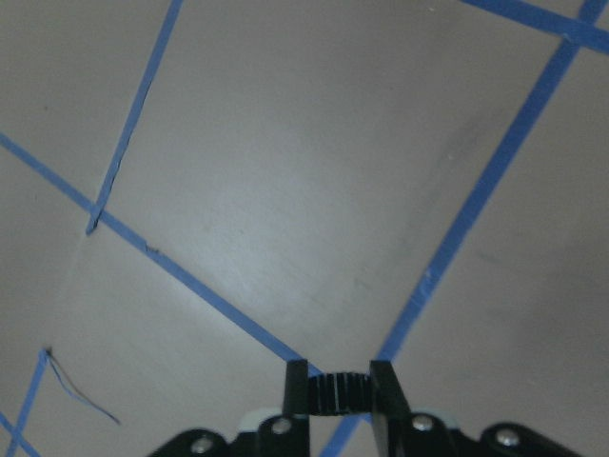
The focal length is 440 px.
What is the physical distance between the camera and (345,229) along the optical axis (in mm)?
274

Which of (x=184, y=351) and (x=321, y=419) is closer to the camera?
(x=321, y=419)

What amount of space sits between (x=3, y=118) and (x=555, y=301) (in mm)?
456

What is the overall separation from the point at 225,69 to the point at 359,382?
236 millimetres

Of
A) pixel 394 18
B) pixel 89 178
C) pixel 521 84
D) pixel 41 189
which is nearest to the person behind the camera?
pixel 521 84

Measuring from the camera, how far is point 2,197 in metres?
0.402

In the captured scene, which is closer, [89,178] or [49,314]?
[89,178]

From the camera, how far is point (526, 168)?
9.13 inches

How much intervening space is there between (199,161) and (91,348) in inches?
7.38

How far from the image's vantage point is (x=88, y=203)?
0.358 m

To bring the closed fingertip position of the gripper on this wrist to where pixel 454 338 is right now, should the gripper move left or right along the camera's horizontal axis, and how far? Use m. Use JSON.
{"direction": "right", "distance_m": 0.072}

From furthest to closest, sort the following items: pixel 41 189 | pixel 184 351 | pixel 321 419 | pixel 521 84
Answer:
pixel 41 189 → pixel 184 351 → pixel 521 84 → pixel 321 419

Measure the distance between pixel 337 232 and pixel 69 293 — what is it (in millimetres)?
246

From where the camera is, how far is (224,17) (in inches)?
11.79

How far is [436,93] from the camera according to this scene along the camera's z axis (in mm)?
248

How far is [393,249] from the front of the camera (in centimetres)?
26.2

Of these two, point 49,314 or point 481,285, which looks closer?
point 481,285

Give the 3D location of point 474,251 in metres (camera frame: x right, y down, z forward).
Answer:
(0.093, 0.013, 0.245)

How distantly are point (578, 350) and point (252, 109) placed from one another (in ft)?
0.775

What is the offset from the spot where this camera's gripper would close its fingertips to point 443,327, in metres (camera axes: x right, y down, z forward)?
(0.067, -0.001, 0.093)

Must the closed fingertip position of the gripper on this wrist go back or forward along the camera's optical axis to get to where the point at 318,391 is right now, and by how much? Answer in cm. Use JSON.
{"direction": "back", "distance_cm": 2.4}

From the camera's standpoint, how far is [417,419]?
0.375ft

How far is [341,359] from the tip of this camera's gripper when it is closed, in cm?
12.3

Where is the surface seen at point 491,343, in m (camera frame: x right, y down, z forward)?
(0.102, 0.063, 0.244)

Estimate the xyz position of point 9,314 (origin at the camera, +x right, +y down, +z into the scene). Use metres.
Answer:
(-0.275, 0.080, 0.408)

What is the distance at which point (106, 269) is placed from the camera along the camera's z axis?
355mm

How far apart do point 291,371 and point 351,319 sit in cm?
13.5
